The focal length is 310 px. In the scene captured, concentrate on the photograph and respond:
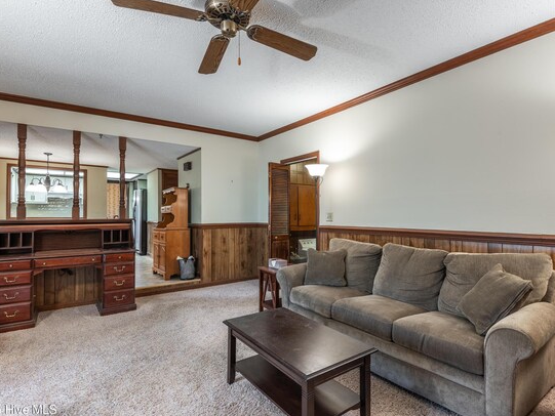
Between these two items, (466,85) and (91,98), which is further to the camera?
(91,98)

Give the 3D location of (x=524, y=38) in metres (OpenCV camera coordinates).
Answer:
(1.90, -1.30, 2.33)

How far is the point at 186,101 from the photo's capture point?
3977mm

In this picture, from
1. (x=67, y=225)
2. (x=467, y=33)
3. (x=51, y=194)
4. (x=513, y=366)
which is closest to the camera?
(x=513, y=366)

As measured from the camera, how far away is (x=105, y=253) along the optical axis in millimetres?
3892

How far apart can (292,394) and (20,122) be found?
4.31 metres

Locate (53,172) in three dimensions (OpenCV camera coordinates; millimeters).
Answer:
(-4943, -784, 7237)

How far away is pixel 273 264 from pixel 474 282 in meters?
2.26

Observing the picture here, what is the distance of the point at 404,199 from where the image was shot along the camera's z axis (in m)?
3.22

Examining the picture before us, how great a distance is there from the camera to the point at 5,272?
132 inches

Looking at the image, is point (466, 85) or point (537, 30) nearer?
point (537, 30)

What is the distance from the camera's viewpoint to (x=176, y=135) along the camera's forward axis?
16.3ft

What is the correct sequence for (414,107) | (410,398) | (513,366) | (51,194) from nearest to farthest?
(513,366), (410,398), (414,107), (51,194)

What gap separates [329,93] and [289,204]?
217 centimetres

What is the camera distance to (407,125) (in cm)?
319

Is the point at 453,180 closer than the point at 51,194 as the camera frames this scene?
Yes

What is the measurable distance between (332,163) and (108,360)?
3172 mm

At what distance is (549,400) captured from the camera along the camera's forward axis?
191 centimetres

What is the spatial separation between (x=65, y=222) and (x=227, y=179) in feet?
7.74

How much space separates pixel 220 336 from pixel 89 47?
279 cm

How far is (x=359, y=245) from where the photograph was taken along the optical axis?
327 centimetres

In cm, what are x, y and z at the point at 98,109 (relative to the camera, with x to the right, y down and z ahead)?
(-234, -130, 427)

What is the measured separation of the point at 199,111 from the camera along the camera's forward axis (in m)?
4.32
